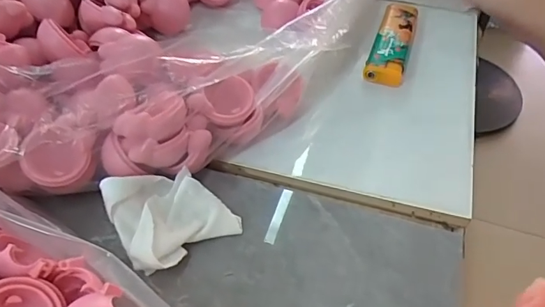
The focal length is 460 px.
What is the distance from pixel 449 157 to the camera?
24.9 centimetres

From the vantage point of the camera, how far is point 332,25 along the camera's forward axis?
27.2 centimetres

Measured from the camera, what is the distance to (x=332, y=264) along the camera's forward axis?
8.23 inches

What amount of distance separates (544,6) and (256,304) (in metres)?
0.287

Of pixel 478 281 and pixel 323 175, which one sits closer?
pixel 323 175

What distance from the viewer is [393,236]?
0.219m

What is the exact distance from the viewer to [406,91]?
0.283 metres

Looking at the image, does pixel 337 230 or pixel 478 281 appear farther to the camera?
pixel 478 281

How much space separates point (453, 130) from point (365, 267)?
104mm

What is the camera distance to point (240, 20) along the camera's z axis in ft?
1.076

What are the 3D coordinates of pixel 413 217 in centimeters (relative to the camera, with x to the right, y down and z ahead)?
(7.2, 3.2, 23.4)

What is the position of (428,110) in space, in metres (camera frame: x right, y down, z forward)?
(0.093, -0.026, 0.272)

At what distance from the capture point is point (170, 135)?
21.6cm

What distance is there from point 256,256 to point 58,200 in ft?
0.331

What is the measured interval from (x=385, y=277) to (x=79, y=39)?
21.0 cm

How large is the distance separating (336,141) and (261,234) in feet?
0.239

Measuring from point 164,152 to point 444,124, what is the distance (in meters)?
0.157

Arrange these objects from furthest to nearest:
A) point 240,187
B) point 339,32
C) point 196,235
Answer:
1. point 339,32
2. point 240,187
3. point 196,235

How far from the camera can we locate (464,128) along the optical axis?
10.30 inches

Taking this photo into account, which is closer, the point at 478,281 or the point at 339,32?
the point at 339,32

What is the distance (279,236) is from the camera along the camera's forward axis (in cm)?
21.8

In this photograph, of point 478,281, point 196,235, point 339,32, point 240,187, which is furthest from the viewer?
point 478,281

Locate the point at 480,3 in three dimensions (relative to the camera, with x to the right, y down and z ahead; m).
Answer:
(0.153, -0.110, 0.337)
